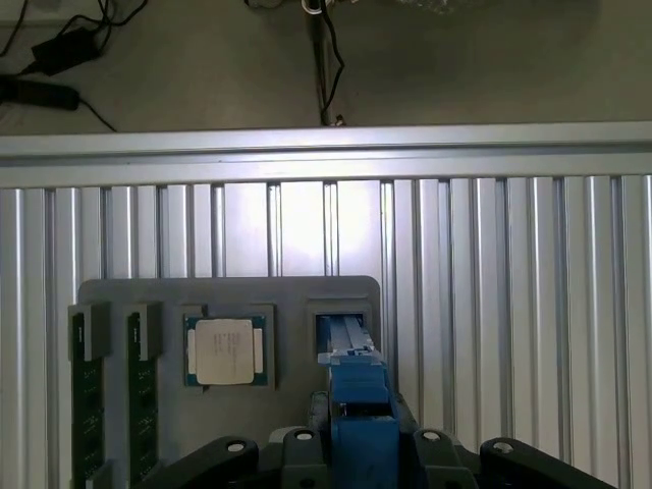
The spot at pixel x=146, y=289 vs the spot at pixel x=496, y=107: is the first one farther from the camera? No.
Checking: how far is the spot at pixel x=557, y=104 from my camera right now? 109.7 cm.
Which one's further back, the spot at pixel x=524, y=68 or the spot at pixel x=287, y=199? The spot at pixel x=524, y=68.
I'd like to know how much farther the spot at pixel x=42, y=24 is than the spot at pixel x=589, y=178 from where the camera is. 84.3 cm.
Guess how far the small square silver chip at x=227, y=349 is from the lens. 25.4 cm.
